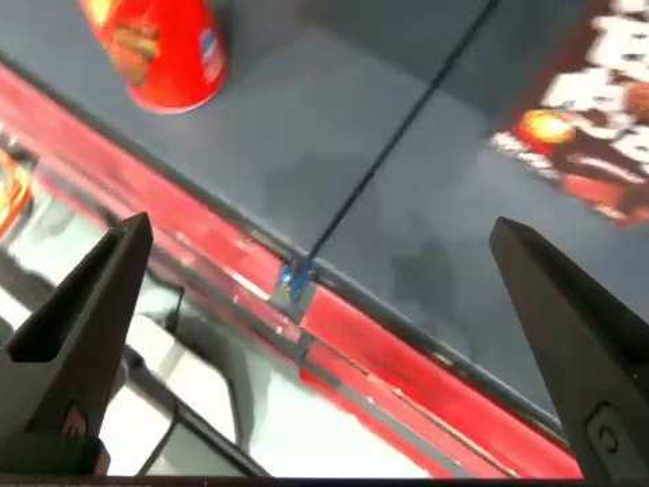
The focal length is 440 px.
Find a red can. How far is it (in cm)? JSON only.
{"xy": [157, 34], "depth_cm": 22.1}
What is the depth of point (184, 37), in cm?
22.9
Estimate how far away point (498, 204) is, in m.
0.26
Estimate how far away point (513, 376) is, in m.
0.23
